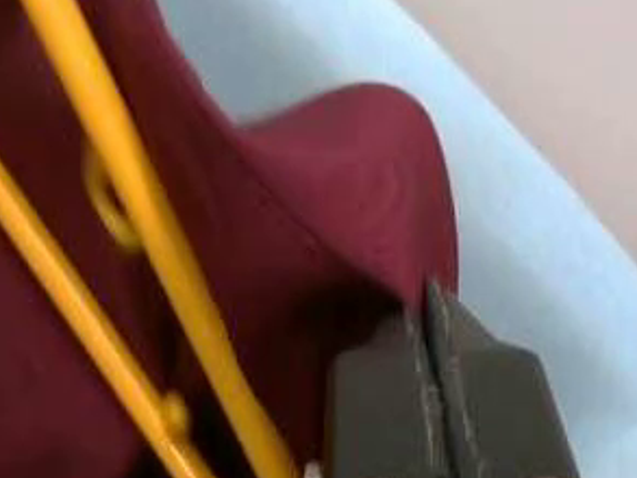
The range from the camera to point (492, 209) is 534mm.
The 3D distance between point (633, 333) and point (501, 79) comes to 196mm.
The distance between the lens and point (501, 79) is 609mm.
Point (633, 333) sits 522mm from the camera.
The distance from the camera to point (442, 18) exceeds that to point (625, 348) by 103mm.
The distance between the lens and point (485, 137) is 554mm.
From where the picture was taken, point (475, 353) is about 119mm away.
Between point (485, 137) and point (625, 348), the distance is 160mm.
